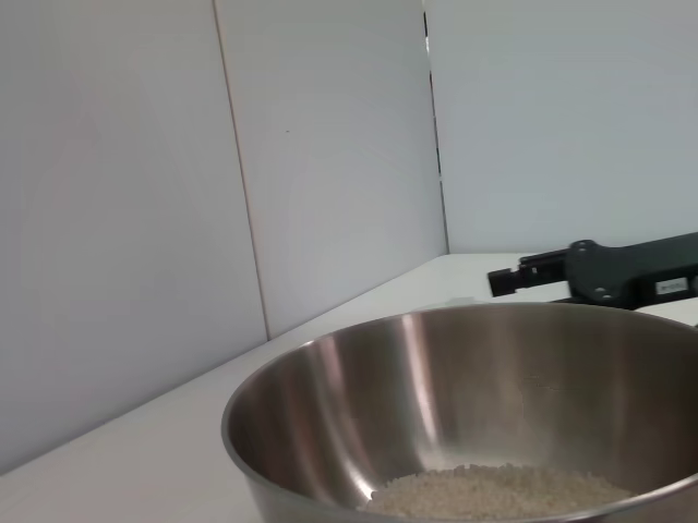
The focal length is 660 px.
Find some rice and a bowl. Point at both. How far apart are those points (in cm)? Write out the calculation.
Rice: at (476, 493), depth ≈ 35.3 cm
Bowl: at (558, 386), depth ≈ 36.1 cm
Offset across the image ≈ 7.2 cm
Depth offset = 36.1 - 35.3 = 0.8 cm
Straight-line distance = sqrt(offset across the image^2 + depth offset^2) = sqrt(7.2^2 + 0.8^2) = 7.2 cm
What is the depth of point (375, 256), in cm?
83.3
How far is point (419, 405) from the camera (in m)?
0.385
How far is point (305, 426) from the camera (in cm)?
34.9
